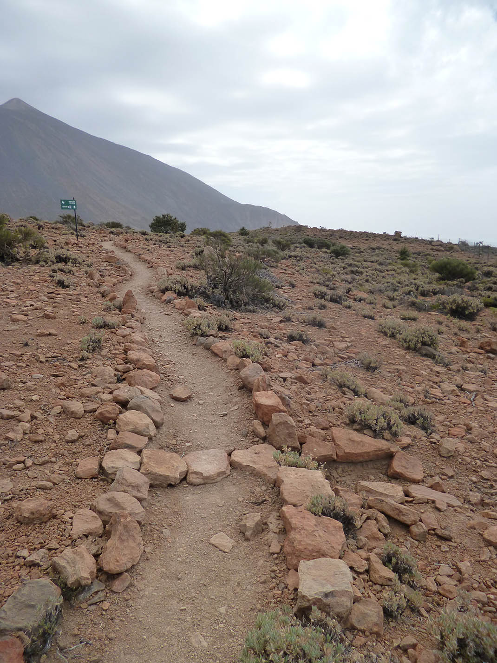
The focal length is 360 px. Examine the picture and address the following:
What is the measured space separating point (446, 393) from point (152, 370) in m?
5.36

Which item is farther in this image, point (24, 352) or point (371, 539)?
point (24, 352)

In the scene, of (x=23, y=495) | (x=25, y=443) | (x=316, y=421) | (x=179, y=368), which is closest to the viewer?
(x=23, y=495)

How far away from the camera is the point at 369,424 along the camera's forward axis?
489cm

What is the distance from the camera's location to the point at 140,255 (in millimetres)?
17109

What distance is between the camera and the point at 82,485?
137 inches

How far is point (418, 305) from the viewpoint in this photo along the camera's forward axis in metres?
14.1

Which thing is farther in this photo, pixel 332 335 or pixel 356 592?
pixel 332 335

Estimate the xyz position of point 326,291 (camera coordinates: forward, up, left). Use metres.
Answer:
(14.10, 1.59, -3.08)

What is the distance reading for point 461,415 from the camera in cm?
584

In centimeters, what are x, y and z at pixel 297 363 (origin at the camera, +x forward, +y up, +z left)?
(702, -63, -96)

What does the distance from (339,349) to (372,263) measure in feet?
67.7

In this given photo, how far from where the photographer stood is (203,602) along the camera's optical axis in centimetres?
269

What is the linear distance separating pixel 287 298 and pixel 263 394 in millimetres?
8322

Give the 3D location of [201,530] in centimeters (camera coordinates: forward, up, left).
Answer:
(336, -187, 44)

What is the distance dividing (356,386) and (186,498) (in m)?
3.60

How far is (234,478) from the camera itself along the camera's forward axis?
4035mm

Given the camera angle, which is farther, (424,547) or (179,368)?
(179,368)

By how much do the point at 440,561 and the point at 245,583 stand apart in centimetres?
171

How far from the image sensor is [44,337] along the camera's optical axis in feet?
20.9

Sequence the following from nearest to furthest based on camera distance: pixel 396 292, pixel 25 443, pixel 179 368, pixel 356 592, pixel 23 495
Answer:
pixel 356 592, pixel 23 495, pixel 25 443, pixel 179 368, pixel 396 292

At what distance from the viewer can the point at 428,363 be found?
8203 mm

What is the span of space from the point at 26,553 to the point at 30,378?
2834mm
